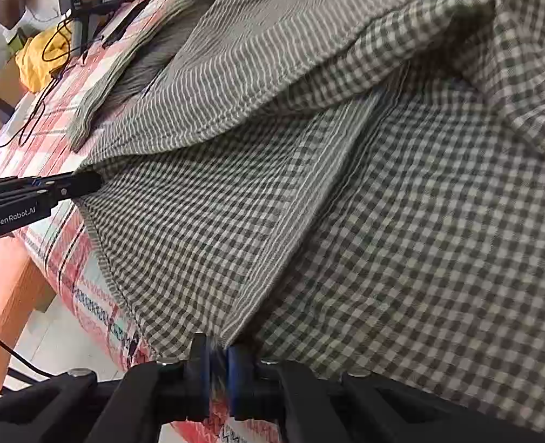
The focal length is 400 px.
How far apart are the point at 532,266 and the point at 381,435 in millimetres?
88

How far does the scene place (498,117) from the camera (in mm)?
148

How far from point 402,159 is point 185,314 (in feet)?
0.387

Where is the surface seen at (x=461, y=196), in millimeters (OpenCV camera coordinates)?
(74, -10, 145)

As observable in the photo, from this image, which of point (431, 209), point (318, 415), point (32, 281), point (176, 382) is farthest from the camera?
point (32, 281)

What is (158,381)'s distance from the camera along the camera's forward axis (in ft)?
0.292

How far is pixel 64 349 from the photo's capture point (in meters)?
1.323

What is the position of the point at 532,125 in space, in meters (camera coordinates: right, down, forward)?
(0.102, -0.038, 0.130)

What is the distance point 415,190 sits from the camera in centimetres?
15.9

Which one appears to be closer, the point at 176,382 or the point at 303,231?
the point at 176,382

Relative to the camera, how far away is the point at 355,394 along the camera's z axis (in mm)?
80

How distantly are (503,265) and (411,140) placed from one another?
7.3 cm

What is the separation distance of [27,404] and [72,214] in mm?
335

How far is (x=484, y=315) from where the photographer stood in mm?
117

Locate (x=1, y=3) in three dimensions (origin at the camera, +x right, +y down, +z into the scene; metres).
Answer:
(-0.819, -0.721, 0.922)

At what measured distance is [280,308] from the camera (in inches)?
6.41

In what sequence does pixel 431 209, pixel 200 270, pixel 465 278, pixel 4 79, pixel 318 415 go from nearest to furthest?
1. pixel 318 415
2. pixel 465 278
3. pixel 431 209
4. pixel 200 270
5. pixel 4 79

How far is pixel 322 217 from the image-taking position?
0.175 m

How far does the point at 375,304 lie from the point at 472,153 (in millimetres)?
74

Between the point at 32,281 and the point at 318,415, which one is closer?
the point at 318,415

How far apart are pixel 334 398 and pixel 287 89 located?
159 mm

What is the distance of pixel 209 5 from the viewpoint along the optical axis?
0.406 meters

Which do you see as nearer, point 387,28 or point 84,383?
point 84,383
